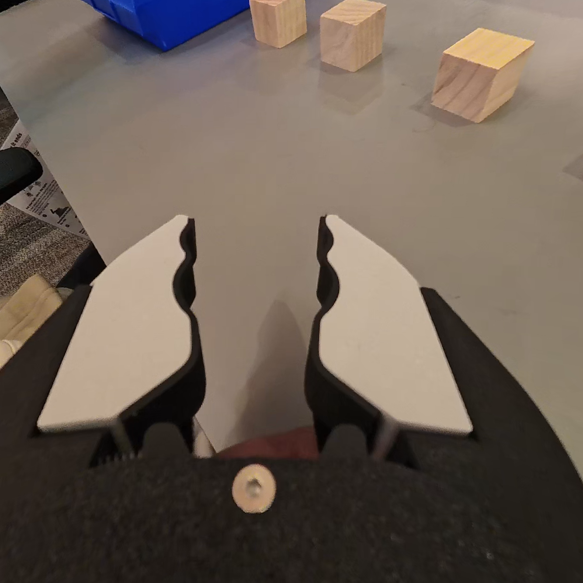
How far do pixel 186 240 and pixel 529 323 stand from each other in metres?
0.160

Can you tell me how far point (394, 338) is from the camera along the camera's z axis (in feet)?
0.269

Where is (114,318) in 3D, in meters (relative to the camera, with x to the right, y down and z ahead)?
(-0.041, 0.006, 0.079)

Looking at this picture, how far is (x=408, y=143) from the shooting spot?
241mm

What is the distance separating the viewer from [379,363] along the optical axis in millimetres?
76

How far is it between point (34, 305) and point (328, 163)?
0.941ft

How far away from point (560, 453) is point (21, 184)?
0.445 meters

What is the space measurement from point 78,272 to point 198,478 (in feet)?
1.347

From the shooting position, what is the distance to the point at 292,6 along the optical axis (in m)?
0.301

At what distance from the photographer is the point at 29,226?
4.163 ft

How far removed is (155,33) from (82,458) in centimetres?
41.5

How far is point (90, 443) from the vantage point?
5.9cm

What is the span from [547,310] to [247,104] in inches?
9.99

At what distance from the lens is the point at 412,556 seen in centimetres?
5.0

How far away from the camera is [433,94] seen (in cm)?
25.2

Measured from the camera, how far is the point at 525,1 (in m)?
0.313

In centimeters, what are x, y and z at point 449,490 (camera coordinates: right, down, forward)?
(2.3, 2.9, 6.0)

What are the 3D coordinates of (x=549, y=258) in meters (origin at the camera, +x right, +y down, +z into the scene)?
(0.129, -0.019, 0.192)
